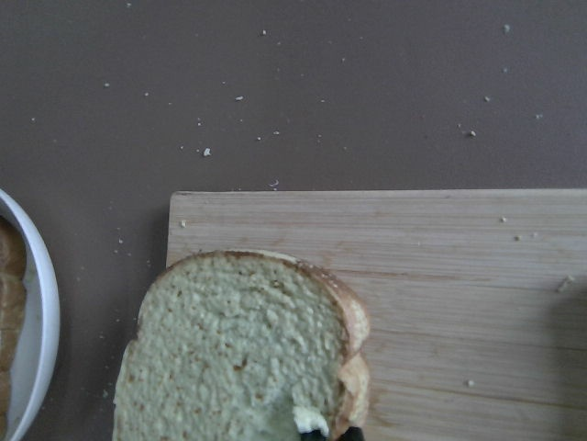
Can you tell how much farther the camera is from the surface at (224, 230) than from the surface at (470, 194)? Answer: 3.3 cm
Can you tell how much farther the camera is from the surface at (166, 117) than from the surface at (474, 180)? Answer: 5.7 cm
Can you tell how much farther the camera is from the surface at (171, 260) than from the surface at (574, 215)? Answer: 5.2 cm
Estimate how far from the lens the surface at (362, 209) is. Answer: 19.9 cm
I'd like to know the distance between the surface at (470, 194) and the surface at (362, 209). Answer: 4.8 cm
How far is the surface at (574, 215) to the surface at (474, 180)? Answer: 4.5 cm
